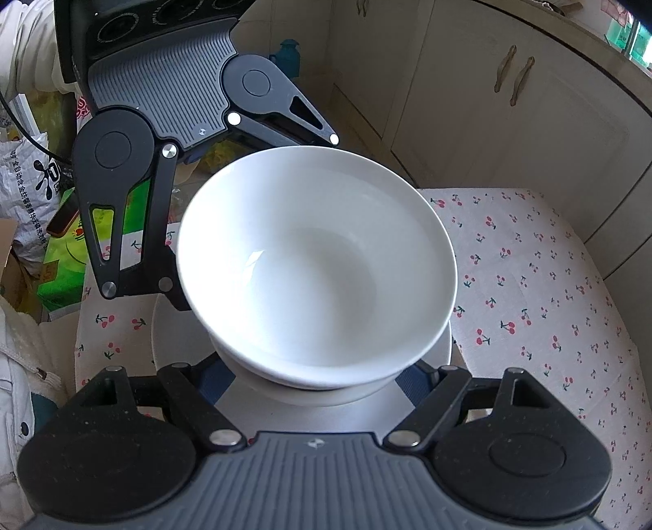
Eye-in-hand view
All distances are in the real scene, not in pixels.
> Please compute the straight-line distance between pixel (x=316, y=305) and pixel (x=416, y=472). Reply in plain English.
The real-world distance between pixel (x=316, y=305) and pixel (x=416, y=472) is approximately 0.082 metres.
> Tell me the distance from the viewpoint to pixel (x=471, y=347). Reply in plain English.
Pixel (x=471, y=347) sits 0.220 metres from the camera.
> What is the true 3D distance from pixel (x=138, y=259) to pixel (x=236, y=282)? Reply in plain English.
distance from pixel (x=138, y=259) to pixel (x=236, y=282) is roughly 0.173 metres
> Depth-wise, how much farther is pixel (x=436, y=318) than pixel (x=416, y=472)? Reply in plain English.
From the viewpoint, pixel (x=436, y=318) is farther than pixel (x=416, y=472) by approximately 0.045 metres.
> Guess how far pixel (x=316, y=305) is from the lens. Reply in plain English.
Seen from the camera, pixel (x=316, y=305) lies at a depth of 0.121 metres.
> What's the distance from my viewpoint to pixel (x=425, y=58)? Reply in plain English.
The z-distance from the camera to pixel (x=425, y=58) is 0.728 metres.
